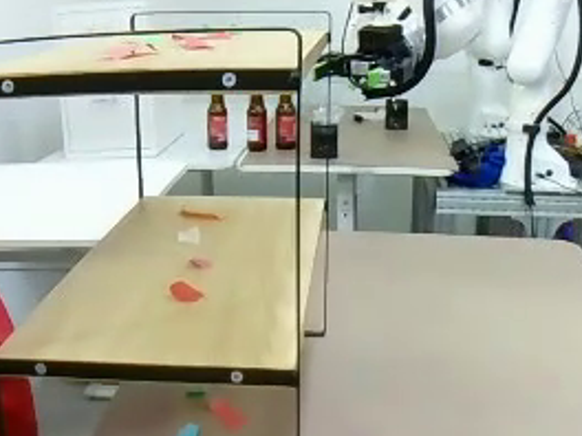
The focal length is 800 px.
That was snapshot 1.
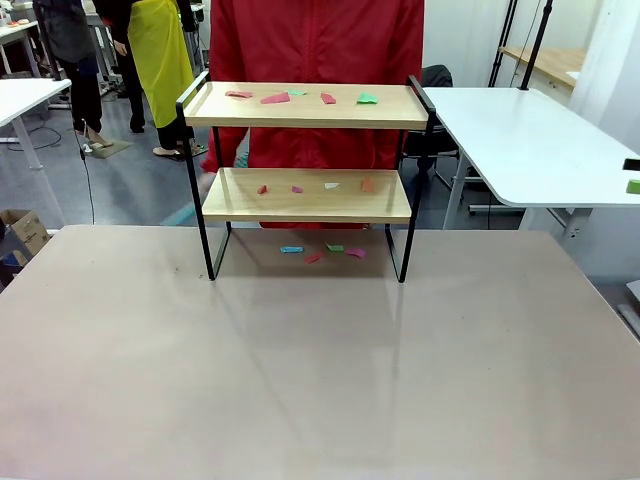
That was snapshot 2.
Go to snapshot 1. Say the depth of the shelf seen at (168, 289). It's 59.6cm away.
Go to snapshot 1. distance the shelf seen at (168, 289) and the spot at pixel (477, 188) They're about 174.2cm apart.
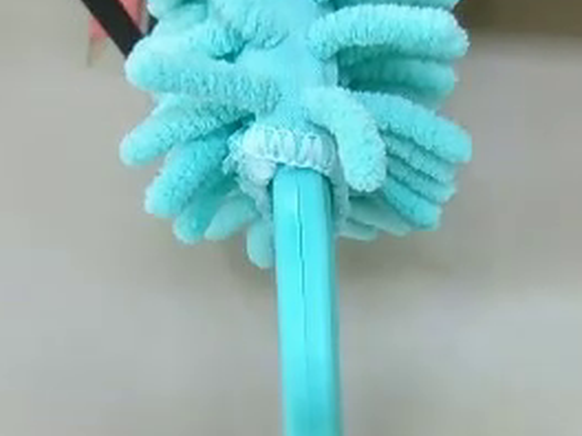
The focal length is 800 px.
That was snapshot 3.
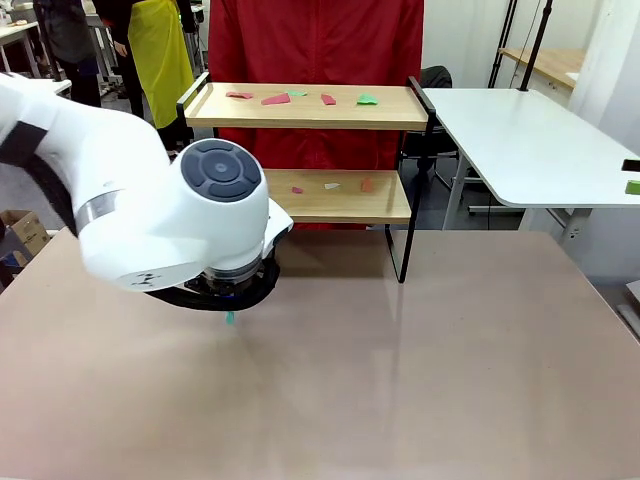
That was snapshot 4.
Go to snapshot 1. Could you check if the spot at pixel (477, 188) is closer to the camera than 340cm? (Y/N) Y.
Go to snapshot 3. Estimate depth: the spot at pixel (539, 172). Roughly 25.6cm.
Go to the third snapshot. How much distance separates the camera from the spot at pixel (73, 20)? Close to 29.7cm.
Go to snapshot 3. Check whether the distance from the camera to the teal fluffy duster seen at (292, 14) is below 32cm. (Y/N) Y.
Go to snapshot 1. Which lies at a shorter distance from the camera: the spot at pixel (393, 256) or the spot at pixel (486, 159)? The spot at pixel (393, 256) is closest.
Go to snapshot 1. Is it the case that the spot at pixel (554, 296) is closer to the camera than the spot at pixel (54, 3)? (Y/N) Y.
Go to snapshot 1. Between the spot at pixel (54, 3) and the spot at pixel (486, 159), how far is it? 184.8cm or so.
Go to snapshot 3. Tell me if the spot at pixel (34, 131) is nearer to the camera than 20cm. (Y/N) N.
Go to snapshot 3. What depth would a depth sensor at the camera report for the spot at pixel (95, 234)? It's about 27.3cm away.
